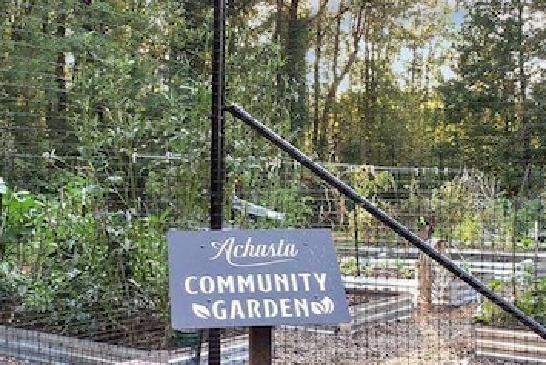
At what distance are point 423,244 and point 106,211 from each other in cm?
240

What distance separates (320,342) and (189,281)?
3078 mm

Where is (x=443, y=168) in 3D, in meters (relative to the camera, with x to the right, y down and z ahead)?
(2.02, -0.16, 8.10)

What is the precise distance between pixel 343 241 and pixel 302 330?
7.84 feet

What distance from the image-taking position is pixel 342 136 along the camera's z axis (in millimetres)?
11297

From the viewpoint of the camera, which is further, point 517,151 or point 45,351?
point 517,151

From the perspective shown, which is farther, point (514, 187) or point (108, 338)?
point (514, 187)

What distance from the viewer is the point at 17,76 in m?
3.52

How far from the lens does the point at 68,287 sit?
185 inches

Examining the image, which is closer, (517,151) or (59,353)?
(59,353)

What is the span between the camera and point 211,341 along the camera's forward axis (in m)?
2.88

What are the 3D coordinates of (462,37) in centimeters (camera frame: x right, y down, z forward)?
(349, -267, 1269)

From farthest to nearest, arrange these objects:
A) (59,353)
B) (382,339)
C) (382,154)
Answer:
(382,154) > (382,339) > (59,353)

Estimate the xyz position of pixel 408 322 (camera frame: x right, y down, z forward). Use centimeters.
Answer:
(121, 126, 611)

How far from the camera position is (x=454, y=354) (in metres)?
4.94

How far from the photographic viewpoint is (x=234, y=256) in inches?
99.2

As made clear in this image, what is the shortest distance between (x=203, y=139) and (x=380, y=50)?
12225 mm

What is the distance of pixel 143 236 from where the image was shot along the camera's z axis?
14.4 feet

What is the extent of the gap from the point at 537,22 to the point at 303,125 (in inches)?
267

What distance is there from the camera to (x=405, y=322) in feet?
20.1

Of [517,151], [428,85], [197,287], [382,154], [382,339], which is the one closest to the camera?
[197,287]

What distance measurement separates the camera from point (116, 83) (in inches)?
170

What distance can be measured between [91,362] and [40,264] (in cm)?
119
